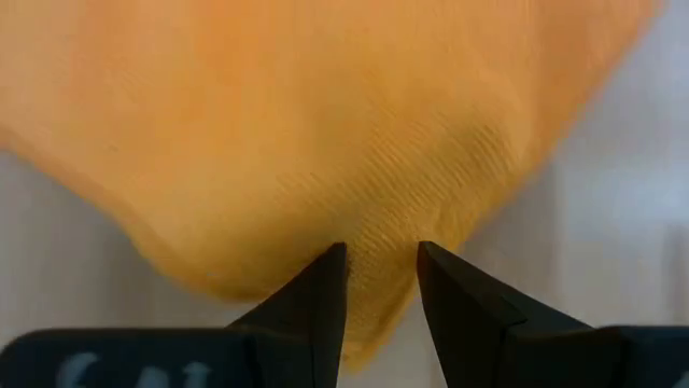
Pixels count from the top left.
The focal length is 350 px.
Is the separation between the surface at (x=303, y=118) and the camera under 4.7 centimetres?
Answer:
Nope.
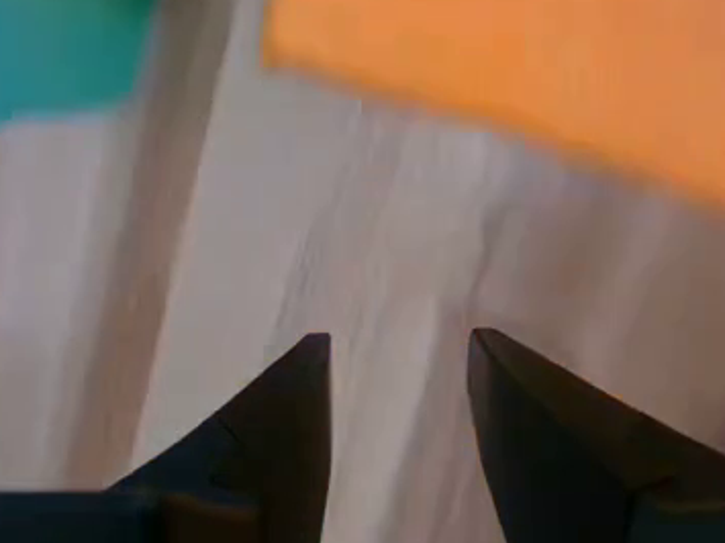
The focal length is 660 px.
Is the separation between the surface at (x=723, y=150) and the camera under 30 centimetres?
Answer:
Yep.
